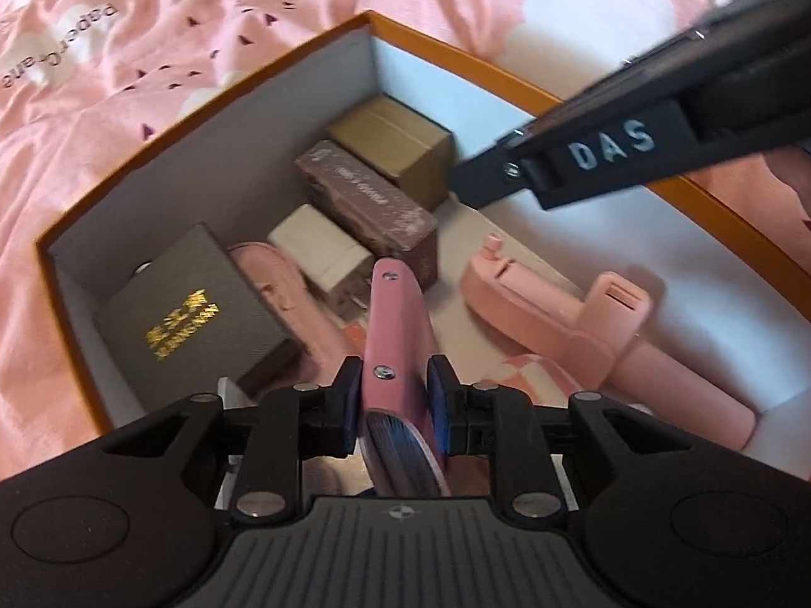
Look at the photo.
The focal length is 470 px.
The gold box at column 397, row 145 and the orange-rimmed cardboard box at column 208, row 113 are 10 cm apart.
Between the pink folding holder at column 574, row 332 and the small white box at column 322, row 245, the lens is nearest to the pink folding holder.
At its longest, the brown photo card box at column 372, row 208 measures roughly 10 cm.
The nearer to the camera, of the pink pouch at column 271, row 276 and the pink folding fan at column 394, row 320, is the pink folding fan.
